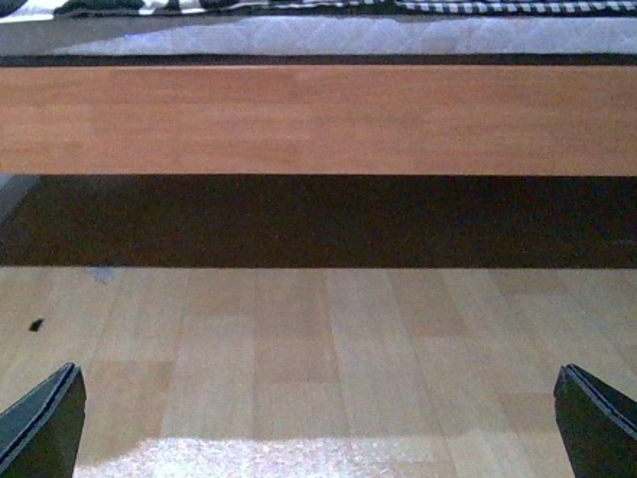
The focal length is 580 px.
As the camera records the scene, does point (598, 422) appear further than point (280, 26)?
No

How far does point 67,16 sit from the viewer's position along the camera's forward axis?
79.8 centimetres

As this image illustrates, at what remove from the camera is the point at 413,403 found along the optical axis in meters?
0.843

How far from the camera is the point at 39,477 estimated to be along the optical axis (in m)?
0.080

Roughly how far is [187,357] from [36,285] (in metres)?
0.363

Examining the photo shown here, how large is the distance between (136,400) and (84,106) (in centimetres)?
44.2

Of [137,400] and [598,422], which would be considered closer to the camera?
[598,422]

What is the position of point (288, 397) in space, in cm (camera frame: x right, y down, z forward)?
(-4.5, 23.4, 84.0)

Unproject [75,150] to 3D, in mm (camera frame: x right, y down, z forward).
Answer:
(-373, -136, 859)

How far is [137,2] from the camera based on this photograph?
800mm

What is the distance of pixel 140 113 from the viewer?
2.767 feet

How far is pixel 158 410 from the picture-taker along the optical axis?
0.799 metres

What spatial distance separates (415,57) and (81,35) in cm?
49.1

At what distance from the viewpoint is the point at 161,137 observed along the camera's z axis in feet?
2.834

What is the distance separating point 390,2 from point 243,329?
559 millimetres

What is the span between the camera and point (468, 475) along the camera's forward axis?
0.732m

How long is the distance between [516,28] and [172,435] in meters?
0.762

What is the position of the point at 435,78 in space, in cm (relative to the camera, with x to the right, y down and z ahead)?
(16.8, -23.2, 85.7)

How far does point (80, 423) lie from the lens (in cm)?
9.6

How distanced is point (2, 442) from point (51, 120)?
0.867 meters
